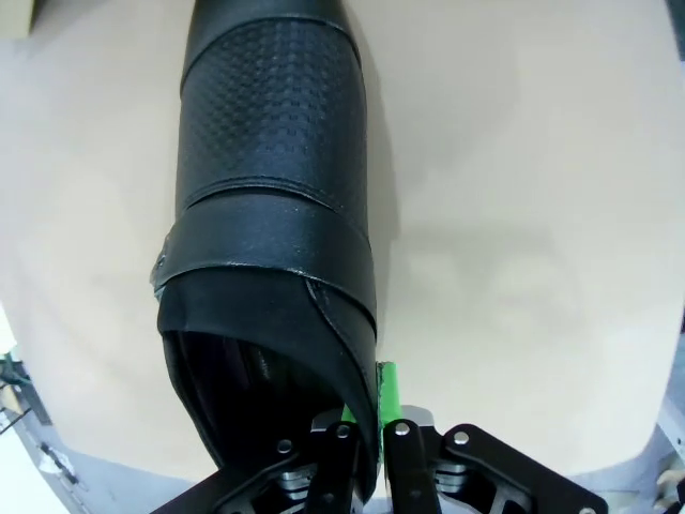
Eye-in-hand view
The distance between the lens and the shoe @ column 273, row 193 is 0.105 meters.
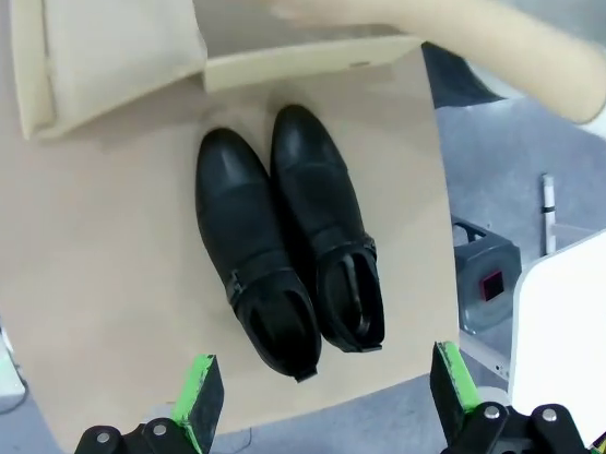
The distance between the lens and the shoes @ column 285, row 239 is 0.385 meters.
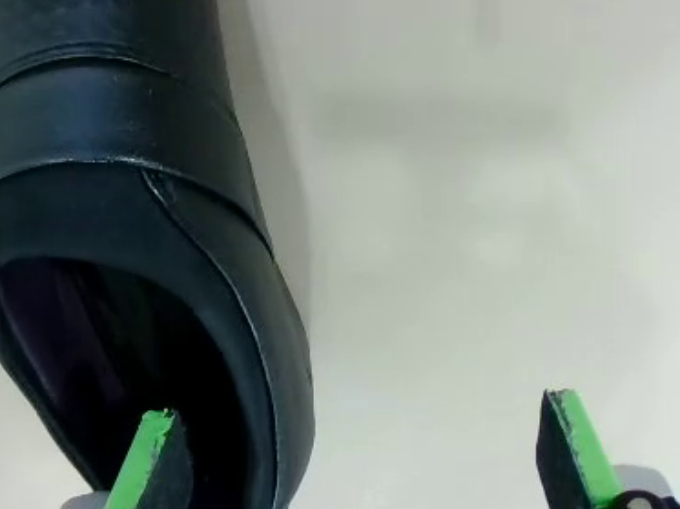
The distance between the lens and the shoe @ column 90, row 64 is 0.127 meters.
